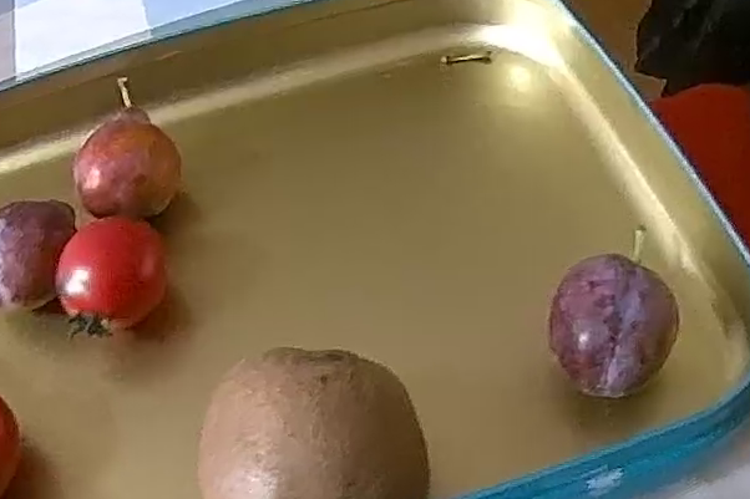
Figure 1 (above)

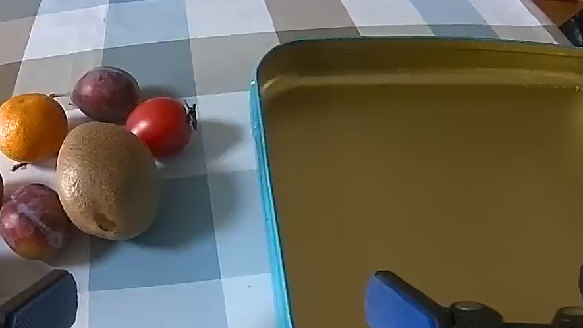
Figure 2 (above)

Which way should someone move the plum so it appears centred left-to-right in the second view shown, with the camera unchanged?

right

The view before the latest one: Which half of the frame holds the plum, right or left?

right

